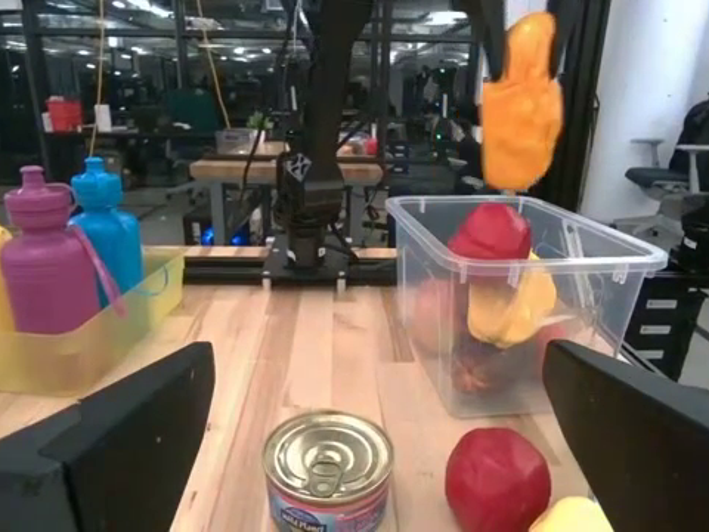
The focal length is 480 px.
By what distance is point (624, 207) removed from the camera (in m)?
3.787

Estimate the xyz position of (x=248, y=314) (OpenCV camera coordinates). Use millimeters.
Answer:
(-134, 61, 605)

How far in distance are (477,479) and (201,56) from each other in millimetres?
4764

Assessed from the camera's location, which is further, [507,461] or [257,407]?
[257,407]

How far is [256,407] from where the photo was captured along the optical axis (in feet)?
1.388

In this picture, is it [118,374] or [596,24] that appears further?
[596,24]

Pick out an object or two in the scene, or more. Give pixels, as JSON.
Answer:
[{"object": "bin", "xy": [578, 259]}]

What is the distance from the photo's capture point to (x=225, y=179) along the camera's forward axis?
1.938 m

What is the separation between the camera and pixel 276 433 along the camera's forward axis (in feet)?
1.049

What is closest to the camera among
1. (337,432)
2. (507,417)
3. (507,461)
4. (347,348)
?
(507,461)

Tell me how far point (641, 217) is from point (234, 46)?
12.329 ft

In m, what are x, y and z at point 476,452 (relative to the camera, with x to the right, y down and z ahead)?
(0.077, 0.118, 0.300)

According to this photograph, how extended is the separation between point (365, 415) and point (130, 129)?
4.291 m

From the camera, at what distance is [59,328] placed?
1.372 feet

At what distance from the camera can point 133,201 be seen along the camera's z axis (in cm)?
441.8

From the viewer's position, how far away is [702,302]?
28.31 inches

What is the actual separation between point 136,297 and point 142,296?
0.48 inches

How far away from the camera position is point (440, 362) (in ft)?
1.376
